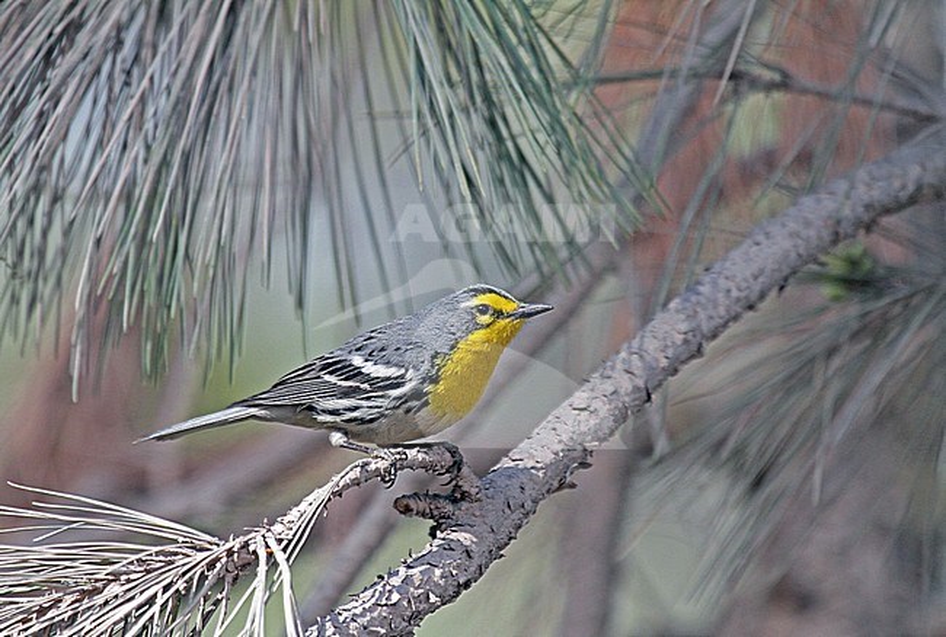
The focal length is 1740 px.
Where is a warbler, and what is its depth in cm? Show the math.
Pixel: (392, 375)
Edge pixels: (141, 439), (549, 309)
Size in pixels = √((549 − 141)² + (439 − 309)²) = 428 px
Physical size ≈ 12.0 cm
Distance = focal length × physical size / size in pixels = 1740 × 12.0 / 428 = 48.8 cm
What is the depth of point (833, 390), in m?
0.512
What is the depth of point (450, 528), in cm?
42.5
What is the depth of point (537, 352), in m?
0.632
